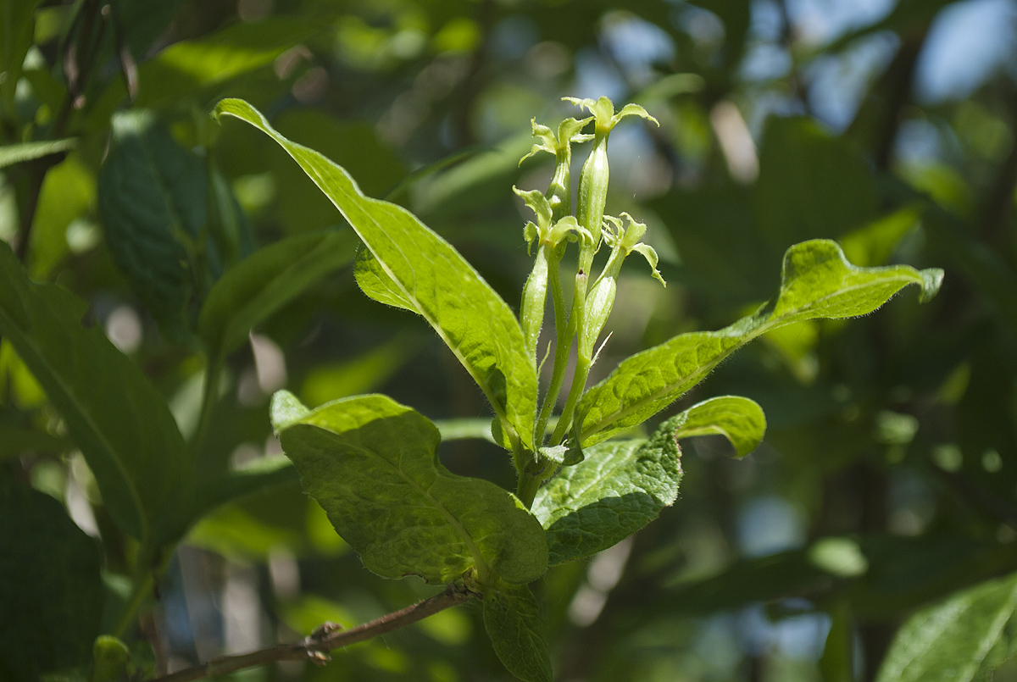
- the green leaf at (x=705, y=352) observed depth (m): 0.16
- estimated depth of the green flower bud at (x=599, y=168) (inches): 7
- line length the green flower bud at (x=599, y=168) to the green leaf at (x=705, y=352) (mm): 30
